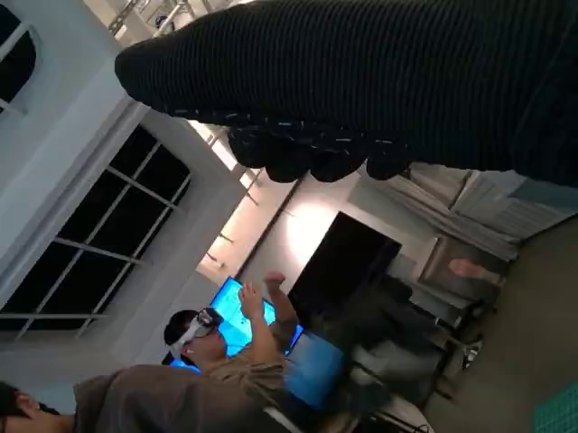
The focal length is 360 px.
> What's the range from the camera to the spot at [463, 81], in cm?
6.5
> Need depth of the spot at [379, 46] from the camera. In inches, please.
2.7
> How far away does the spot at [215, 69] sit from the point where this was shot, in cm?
7.9
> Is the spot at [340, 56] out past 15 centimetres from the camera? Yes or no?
no
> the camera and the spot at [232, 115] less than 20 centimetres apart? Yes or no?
yes
